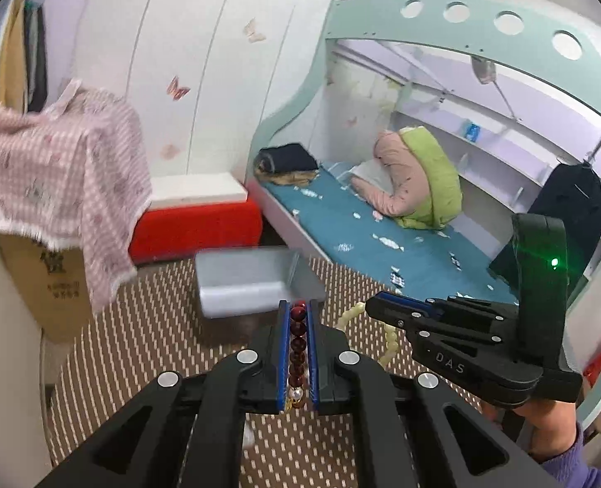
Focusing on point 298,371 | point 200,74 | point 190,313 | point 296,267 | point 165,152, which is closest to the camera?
point 298,371

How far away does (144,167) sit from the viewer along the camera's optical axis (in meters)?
1.025

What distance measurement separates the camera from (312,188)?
149.5cm

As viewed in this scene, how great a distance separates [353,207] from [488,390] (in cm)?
137.9

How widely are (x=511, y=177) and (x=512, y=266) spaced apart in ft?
1.935

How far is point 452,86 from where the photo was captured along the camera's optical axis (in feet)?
4.628

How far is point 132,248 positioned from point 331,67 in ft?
5.214

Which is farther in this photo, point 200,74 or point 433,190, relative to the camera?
point 433,190

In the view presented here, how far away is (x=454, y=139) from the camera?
1.486 metres

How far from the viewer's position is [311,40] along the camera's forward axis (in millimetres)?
1199

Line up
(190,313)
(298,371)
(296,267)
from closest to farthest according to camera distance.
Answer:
1. (298,371)
2. (190,313)
3. (296,267)

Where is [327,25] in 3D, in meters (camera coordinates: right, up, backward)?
(0.166, 1.346, -1.145)

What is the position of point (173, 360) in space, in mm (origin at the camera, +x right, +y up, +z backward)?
(-140, -128, -238)

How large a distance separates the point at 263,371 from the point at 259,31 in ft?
5.129

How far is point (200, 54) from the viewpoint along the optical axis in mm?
984

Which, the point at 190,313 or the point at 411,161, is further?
the point at 411,161

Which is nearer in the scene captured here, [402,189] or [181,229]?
[181,229]

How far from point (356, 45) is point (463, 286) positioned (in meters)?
1.597

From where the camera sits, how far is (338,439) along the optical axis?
208 millimetres

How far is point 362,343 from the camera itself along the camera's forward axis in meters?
0.326

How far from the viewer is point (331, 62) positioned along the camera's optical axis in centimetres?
135.5

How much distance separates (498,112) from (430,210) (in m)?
0.933

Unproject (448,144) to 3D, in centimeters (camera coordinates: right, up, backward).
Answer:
(107.0, 71.8, -154.0)
